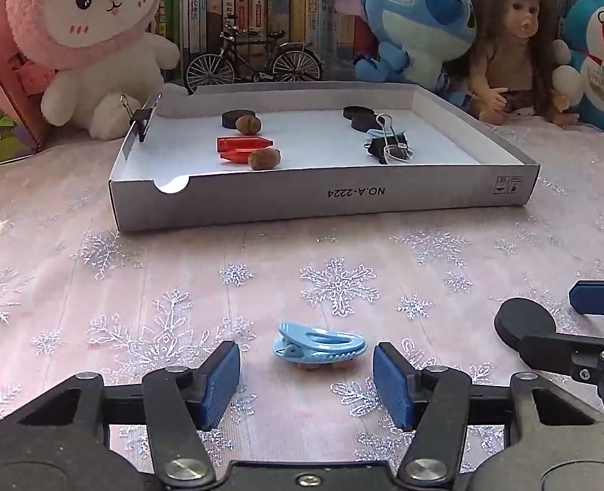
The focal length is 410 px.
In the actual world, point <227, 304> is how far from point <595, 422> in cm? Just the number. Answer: 16.5
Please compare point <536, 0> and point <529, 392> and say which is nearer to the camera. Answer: point <529, 392>
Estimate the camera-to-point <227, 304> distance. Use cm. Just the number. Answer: 19.6
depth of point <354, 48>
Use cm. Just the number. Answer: 54.2
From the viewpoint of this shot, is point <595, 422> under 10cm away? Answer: yes
